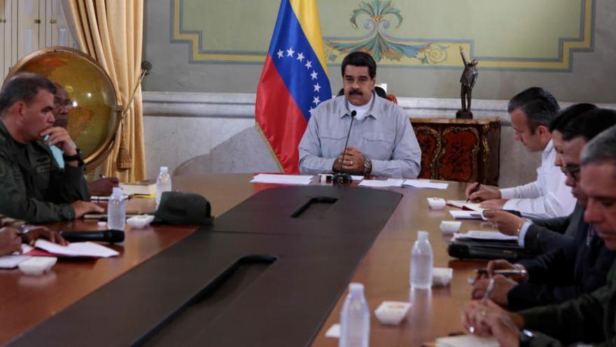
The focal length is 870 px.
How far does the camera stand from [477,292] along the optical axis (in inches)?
85.1

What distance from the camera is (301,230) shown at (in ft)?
10.1

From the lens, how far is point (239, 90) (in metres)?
6.82

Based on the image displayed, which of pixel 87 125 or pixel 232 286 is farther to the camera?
pixel 87 125

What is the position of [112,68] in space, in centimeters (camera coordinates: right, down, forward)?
(-143, -77, 640)

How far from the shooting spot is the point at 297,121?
598 centimetres

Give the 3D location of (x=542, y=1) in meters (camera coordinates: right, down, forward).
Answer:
(1.73, -1.26, 6.42)

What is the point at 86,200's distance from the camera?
11.7ft

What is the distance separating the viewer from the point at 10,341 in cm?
181

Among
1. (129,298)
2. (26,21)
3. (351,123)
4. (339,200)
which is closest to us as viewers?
(129,298)

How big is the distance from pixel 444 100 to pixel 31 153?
3.77 m

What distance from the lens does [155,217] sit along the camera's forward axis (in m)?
3.16

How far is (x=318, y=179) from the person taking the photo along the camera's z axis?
4.49 m

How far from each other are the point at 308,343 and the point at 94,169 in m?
4.94

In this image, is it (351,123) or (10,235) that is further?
(351,123)

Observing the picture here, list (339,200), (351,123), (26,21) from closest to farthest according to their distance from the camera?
(339,200)
(351,123)
(26,21)

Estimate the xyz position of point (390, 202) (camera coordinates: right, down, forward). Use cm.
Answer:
(35, 13, 374)

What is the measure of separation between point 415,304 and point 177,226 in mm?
1252

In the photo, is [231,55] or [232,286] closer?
[232,286]

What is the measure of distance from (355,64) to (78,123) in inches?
75.6

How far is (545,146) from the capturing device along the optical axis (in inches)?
148

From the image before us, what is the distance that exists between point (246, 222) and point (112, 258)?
74 cm

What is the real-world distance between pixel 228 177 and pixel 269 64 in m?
1.66
